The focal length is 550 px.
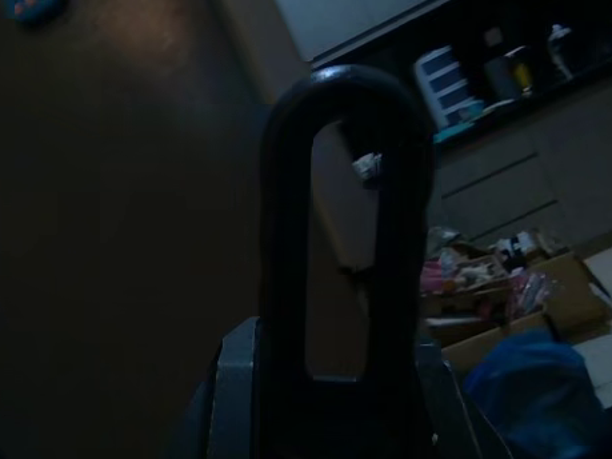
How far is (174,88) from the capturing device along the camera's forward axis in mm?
647

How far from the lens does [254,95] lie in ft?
2.091

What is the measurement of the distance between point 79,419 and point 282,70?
52.9cm

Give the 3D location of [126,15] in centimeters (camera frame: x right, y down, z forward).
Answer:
(-21.4, -25.3, 64.4)

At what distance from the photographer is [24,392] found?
0.716 m

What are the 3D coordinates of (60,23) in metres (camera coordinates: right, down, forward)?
(-0.298, -0.250, 0.655)

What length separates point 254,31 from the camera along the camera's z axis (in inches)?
24.61

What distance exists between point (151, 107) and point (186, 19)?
4.29 inches

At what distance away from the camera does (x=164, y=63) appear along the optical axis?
25.38 inches

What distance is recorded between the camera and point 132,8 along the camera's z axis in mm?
642

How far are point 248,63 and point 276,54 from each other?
3.4cm

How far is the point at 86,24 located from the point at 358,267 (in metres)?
0.438

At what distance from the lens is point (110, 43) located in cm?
64.9

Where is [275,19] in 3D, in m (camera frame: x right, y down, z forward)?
(-0.036, -0.237, 0.626)

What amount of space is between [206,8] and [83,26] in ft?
0.504

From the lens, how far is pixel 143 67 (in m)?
0.648

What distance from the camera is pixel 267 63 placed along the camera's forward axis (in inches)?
24.68
